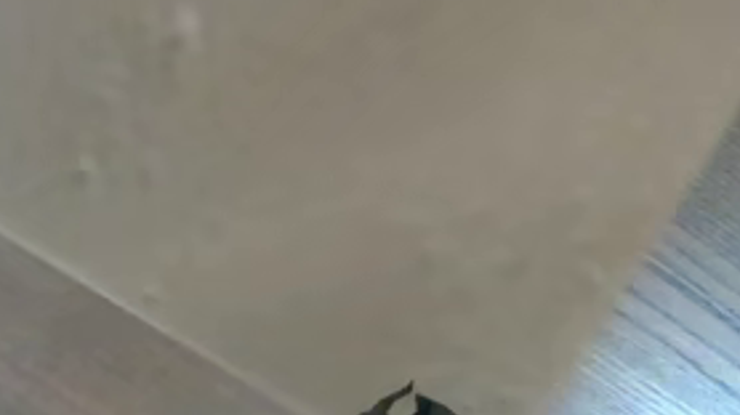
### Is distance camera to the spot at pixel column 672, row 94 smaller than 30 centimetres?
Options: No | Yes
Yes

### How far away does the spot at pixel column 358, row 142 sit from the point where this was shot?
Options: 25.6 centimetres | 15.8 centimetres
15.8 centimetres

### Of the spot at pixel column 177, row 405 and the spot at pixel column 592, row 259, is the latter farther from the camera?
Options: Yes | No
No

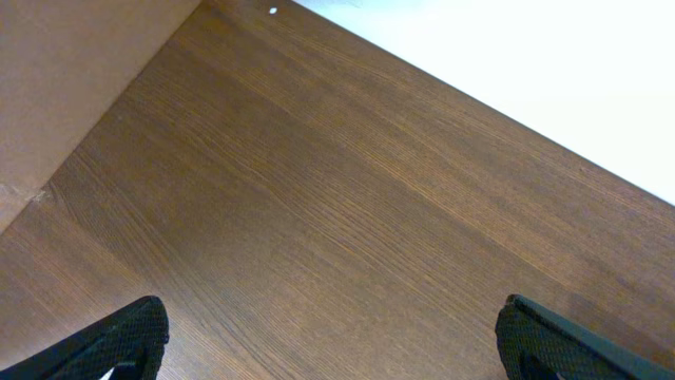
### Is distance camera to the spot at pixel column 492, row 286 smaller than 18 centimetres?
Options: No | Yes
No

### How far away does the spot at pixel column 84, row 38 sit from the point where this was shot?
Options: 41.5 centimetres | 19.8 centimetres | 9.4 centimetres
41.5 centimetres

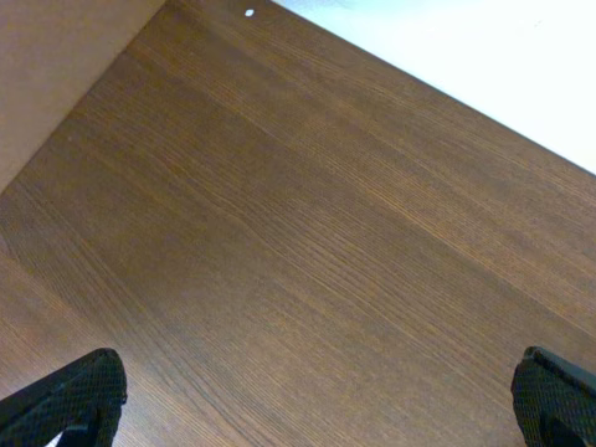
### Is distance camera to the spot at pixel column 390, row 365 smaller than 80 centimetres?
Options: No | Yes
Yes

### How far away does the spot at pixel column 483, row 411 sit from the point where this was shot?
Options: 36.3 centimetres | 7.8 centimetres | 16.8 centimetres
36.3 centimetres

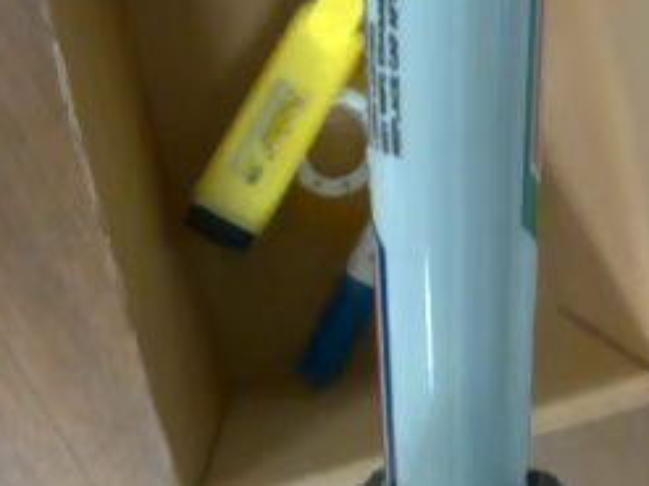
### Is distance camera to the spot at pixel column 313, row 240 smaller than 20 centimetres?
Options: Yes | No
No

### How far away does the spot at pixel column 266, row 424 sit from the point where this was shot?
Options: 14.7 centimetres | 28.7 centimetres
28.7 centimetres

